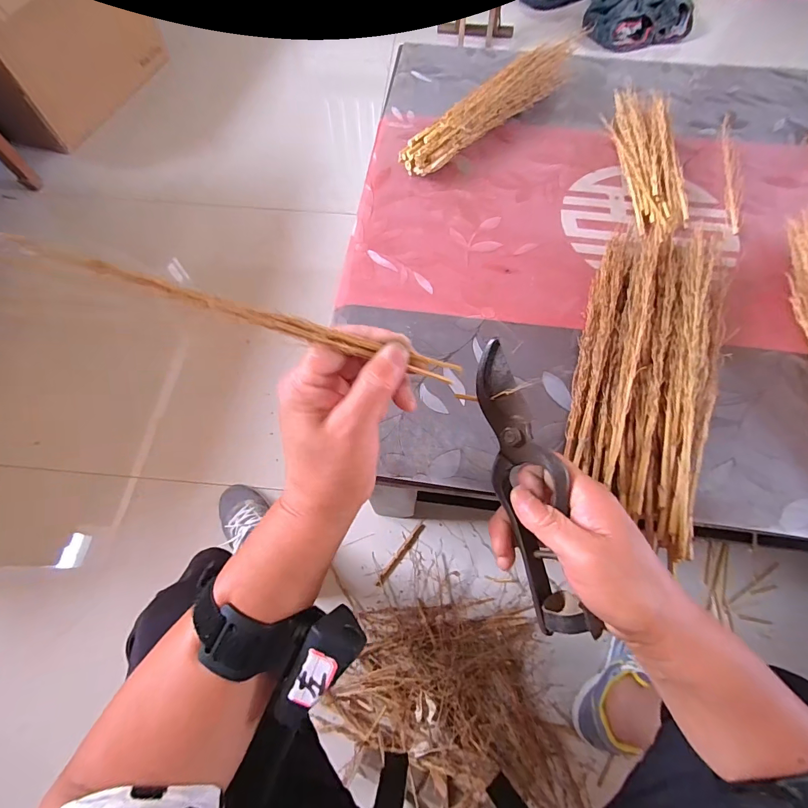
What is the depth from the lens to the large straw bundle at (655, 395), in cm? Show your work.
Edge pixels: (697, 231), (648, 541)
Physical size parallel to the image plane ≈ 28.8 cm
Apparent size = √((697 - 648)² + (541 - 231)²) = 314 px
Focal length ≈ 390 px
Depth = focal length × physical size / apparent size = 390 × 28.8 / 314 = 35.8 cm
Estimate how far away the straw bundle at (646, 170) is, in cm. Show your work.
Edge pixels: (630, 88), (661, 228)
Physical size parallel to the image plane ≈ 17.5 cm
Apparent size = √((661 - 630)² + (228 - 88)²) = 143 px
Depth = focal length × physical size / apparent size = 390 × 17.5 / 143 = 47.7 cm
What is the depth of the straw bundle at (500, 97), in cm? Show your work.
Edge pixels: (406, 169), (580, 35)
Physical size parallel to the image plane ≈ 28.6 cm
Apparent size = √((580 - 406)² + (169 - 35)²) = 220 px
Depth = focal length × physical size / apparent size = 390 × 28.6 / 220 = 50.7 cm
